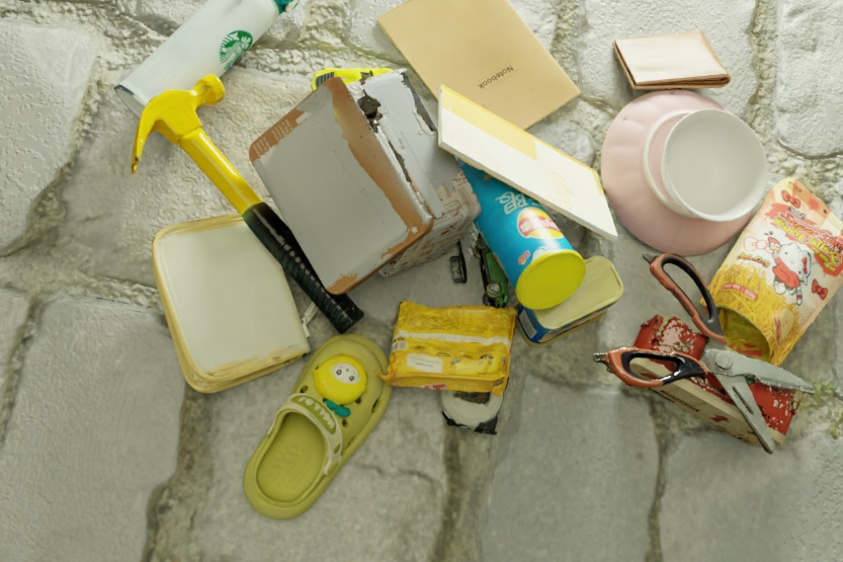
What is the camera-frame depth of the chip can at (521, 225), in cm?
93.2
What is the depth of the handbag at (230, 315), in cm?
93.1
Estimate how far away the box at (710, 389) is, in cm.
94.8
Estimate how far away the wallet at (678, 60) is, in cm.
107.7
